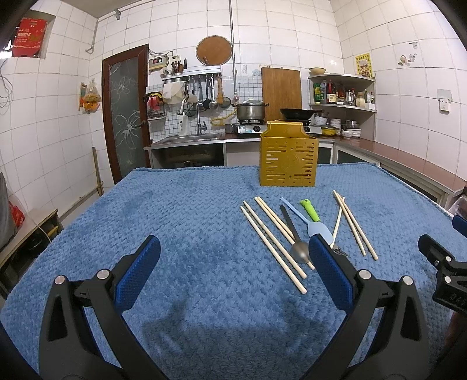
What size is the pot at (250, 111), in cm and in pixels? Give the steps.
Real span ≈ 23.7 cm
Edges: (236, 109), (265, 109)
Apparent span = 265 - 236 = 29 px
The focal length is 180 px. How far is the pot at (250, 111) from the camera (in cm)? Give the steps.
Depth = focal length × real span / apparent span = 180 × 23.7 / 29 = 147.1 cm
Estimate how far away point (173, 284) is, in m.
0.193
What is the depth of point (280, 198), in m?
0.396
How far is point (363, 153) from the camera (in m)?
0.947
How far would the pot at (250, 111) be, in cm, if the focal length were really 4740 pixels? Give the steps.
Depth = focal length × real span / apparent span = 4740 × 23.7 / 29 = 3873.7 cm
